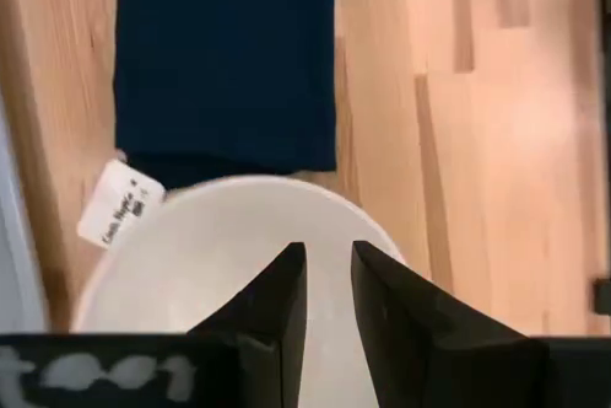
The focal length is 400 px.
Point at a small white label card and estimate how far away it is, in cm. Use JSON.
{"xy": [129, 192], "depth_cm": 22.5}
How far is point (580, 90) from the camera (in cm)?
27.7
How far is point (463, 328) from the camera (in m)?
0.061
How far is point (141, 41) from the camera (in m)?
0.218
